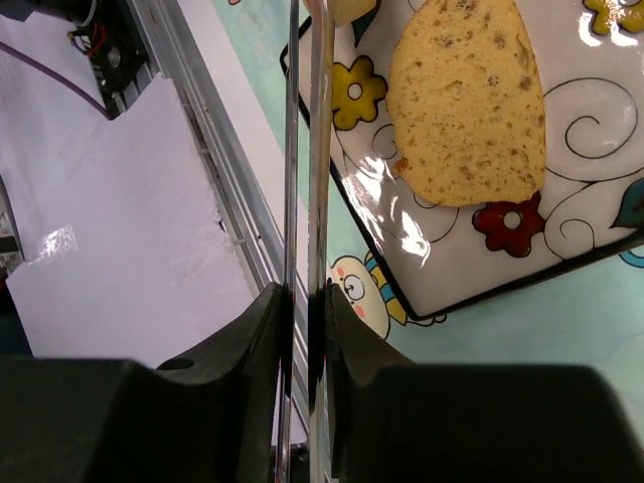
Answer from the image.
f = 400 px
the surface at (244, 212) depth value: 356 millimetres.
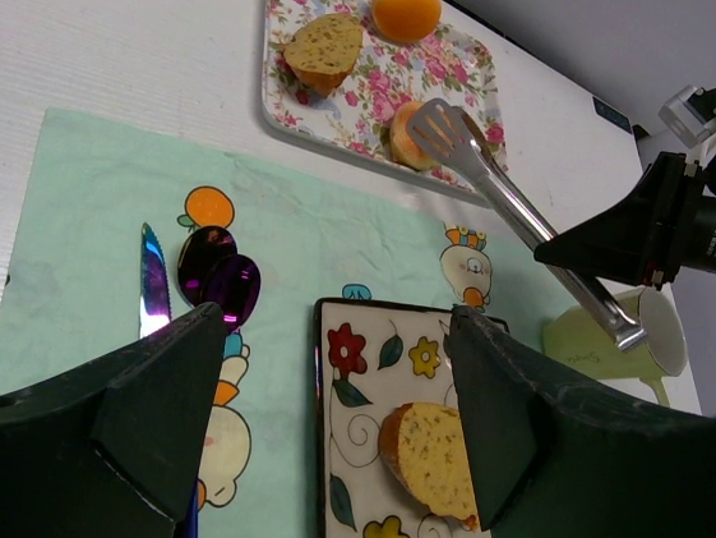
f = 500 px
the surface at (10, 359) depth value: 265 millimetres.
